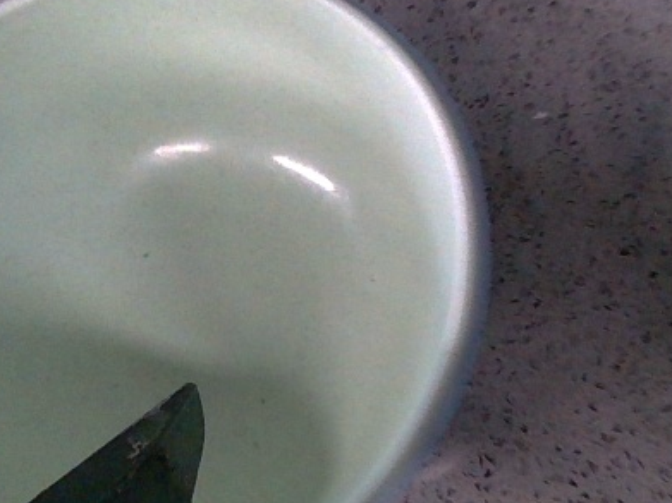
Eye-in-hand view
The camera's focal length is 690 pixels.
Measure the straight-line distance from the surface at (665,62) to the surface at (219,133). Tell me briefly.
Just about 124 millimetres.
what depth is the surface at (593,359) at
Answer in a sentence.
It's about 167 millimetres away.
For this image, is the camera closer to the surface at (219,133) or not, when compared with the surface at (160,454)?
Nope.
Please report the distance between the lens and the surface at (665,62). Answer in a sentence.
I'd say 172 millimetres.
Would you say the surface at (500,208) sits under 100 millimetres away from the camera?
Nope.
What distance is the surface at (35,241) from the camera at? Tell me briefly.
Approximately 193 millimetres.
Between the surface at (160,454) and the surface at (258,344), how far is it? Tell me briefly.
roughly 113 millimetres
